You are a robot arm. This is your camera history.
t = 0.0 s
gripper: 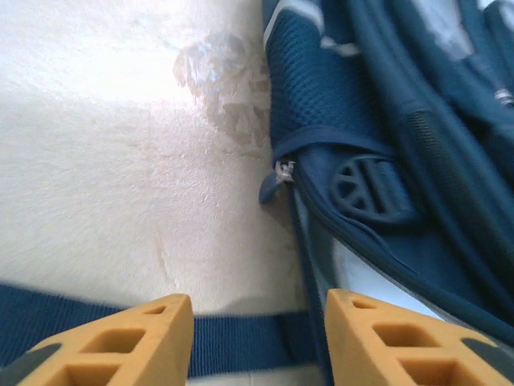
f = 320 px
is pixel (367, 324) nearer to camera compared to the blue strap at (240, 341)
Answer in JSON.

{"answer": true}

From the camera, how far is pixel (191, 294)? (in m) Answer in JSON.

{"answer_m": 0.135}

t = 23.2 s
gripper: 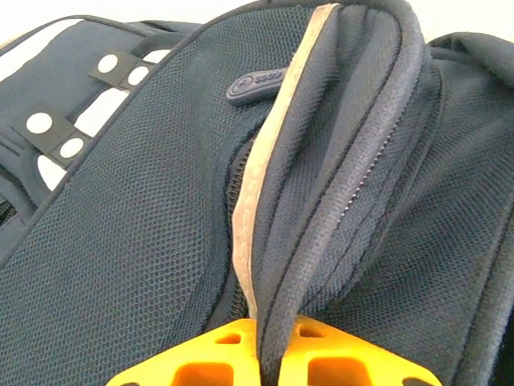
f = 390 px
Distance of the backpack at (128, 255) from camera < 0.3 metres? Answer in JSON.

{"answer": true}

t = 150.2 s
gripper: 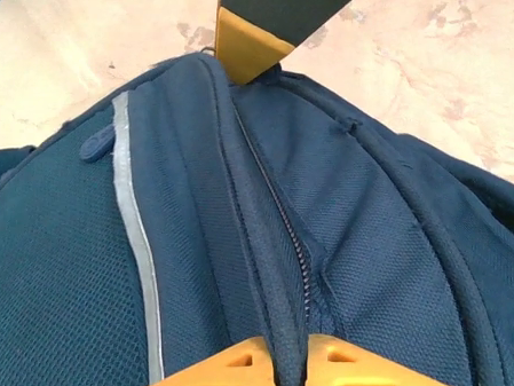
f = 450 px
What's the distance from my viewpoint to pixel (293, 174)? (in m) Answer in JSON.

{"answer_m": 0.145}

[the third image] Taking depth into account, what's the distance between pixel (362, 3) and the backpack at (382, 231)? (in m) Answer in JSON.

{"answer_m": 0.369}

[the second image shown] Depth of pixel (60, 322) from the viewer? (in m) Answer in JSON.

{"answer_m": 0.120}

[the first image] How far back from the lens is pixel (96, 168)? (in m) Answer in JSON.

{"answer_m": 0.131}

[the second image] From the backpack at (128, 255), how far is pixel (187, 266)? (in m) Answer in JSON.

{"answer_m": 0.021}

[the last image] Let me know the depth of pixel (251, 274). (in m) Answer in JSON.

{"answer_m": 0.094}

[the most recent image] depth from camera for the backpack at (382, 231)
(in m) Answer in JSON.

{"answer_m": 0.129}

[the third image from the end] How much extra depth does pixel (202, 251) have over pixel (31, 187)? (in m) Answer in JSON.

{"answer_m": 0.025}

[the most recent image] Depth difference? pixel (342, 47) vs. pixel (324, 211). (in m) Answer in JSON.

{"answer_m": 0.263}

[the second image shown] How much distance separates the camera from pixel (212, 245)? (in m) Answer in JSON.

{"answer_m": 0.117}

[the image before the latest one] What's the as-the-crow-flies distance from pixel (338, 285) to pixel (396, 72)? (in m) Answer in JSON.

{"answer_m": 0.051}

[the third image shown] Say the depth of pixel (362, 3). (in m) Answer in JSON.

{"answer_m": 0.434}

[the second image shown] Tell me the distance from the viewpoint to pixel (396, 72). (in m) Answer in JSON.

{"answer_m": 0.079}

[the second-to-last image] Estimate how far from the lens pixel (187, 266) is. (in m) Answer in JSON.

{"answer_m": 0.117}

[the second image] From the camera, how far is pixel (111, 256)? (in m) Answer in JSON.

{"answer_m": 0.124}

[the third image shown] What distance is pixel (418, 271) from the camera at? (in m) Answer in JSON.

{"answer_m": 0.121}

